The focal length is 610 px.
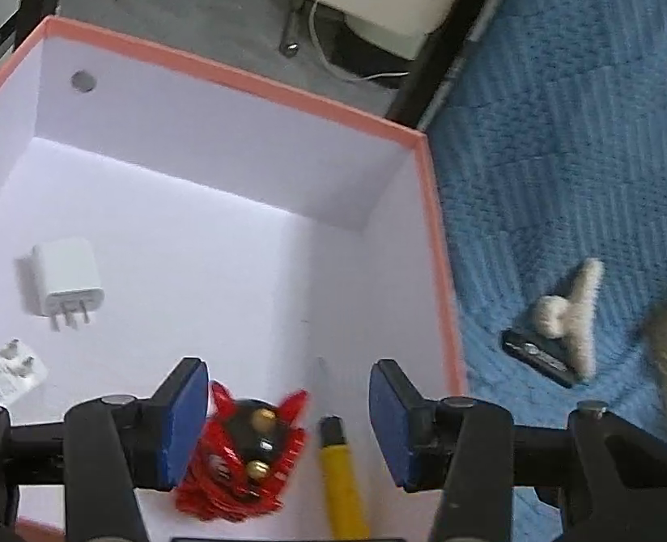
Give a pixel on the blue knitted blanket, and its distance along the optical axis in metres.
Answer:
[656, 49], 0.439 metres

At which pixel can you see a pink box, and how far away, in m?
(433, 243), 0.417 m

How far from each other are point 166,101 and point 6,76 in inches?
5.51

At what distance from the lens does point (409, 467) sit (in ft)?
0.353

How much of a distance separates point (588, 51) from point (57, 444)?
485mm

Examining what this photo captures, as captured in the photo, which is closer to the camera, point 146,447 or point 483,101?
point 146,447

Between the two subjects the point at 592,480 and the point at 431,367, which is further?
the point at 431,367

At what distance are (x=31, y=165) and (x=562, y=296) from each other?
519 mm

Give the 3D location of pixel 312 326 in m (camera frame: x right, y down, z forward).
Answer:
(-0.017, 0.044, 0.476)

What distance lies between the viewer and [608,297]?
628 mm

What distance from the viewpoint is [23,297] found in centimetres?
38.3

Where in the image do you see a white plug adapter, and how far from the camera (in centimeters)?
[0,377], 28.9 centimeters

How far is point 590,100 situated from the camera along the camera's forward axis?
474mm

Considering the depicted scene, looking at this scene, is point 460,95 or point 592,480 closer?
point 592,480

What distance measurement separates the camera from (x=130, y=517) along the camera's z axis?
68 mm

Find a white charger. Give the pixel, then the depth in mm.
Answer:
(67,285), 374 mm

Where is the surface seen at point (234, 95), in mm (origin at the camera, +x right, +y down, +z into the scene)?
(-78, -140, 463)

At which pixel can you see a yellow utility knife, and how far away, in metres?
(341, 472), 0.387 metres

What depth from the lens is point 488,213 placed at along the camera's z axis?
0.552 metres

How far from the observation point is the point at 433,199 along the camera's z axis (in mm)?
443

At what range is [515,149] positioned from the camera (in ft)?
1.668

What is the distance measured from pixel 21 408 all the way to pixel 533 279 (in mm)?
480
